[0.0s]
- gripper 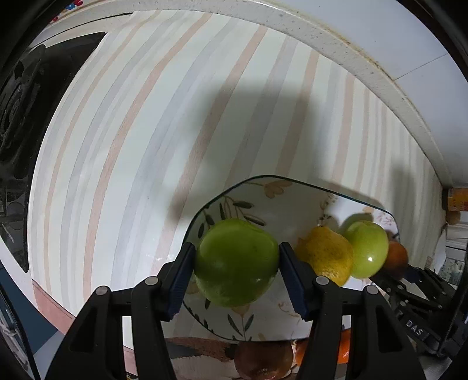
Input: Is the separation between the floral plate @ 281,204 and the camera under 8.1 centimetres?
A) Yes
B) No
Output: B
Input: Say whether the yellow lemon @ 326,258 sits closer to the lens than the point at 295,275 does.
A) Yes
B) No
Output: B
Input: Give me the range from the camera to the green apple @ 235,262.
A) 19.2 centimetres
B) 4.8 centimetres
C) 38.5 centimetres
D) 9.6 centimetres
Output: D
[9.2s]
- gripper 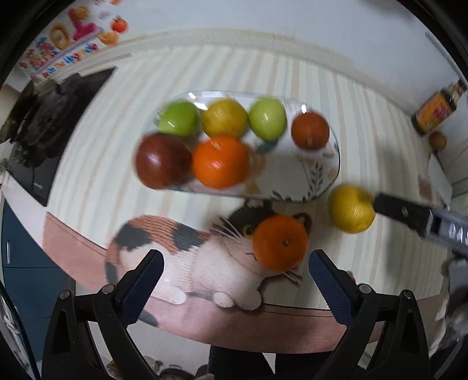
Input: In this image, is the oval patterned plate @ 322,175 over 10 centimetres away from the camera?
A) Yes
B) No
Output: A
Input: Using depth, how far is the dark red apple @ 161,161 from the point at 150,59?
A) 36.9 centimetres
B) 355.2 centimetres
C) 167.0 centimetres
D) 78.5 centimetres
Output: A
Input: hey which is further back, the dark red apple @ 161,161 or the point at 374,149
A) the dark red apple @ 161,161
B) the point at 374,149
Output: B
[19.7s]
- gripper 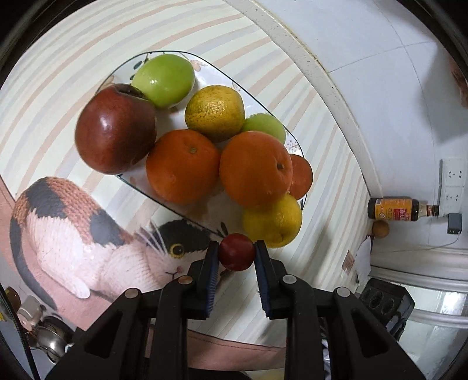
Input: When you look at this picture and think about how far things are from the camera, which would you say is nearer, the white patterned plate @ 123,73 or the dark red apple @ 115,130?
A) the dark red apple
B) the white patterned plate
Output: A
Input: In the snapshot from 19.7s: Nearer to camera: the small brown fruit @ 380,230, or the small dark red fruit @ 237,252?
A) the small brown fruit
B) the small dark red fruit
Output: B
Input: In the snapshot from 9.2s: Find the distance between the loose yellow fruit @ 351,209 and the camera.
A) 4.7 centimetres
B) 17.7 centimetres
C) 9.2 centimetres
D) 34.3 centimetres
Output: B
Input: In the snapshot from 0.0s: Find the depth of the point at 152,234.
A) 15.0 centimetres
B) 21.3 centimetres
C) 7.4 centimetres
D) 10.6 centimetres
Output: A
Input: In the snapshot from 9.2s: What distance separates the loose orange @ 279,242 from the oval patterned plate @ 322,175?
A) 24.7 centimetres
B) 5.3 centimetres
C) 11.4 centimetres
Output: C
